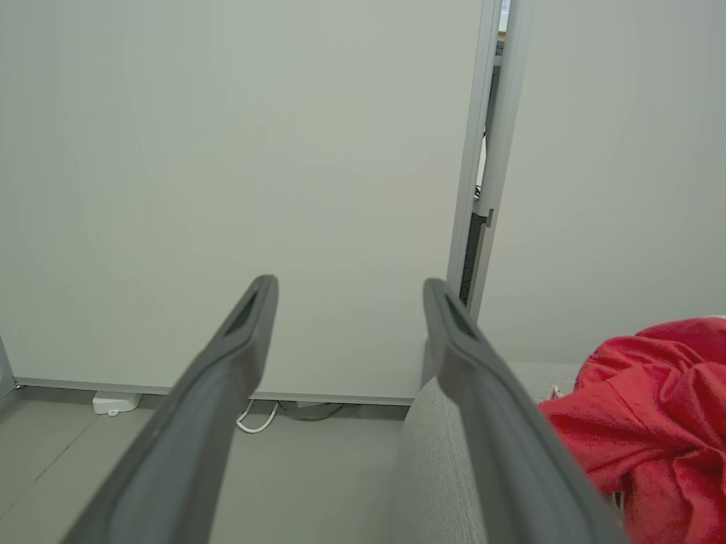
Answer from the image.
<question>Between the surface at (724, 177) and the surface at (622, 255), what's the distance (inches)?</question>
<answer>Approximately 8.2 in.</answer>
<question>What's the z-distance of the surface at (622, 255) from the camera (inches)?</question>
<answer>It's roughly 27.2 in from the lens.</answer>
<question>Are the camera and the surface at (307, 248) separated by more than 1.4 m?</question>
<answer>No</answer>
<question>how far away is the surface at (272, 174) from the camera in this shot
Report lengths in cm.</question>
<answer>I'd estimate 64.4 cm.</answer>
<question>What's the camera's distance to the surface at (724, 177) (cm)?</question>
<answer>About 63.1 cm.</answer>
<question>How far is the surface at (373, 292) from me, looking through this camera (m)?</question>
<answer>Close to 0.723 m.</answer>
